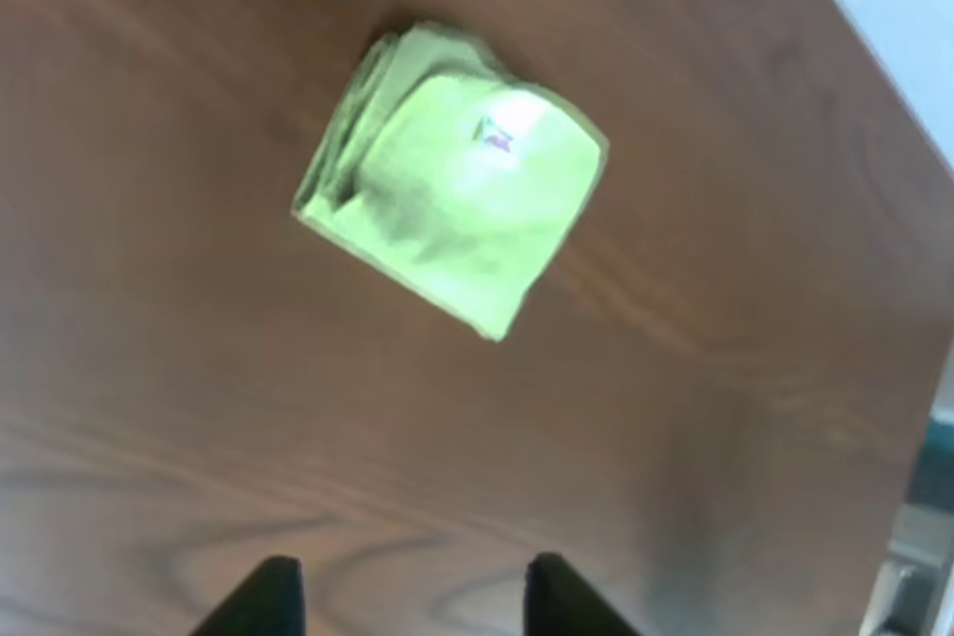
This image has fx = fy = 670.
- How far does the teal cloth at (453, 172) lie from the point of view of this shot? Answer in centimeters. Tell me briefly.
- About 34.2 cm from the camera.
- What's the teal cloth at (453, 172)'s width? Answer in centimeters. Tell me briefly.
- Somewhere near 14.2 cm.
